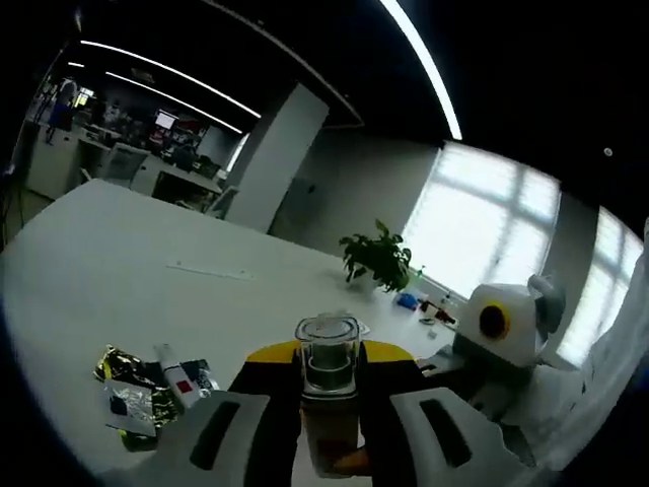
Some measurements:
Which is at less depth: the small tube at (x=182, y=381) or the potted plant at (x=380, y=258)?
the small tube
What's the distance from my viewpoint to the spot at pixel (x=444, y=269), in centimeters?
219.3 cm
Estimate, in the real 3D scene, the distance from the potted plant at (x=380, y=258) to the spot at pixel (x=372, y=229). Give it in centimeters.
190.9 cm
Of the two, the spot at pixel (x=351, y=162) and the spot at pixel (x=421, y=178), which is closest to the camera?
the spot at pixel (x=421, y=178)
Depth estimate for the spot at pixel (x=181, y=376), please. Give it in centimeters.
16.5 cm
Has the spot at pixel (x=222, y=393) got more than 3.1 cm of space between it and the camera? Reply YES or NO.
YES
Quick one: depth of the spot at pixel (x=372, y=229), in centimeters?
287.2 cm
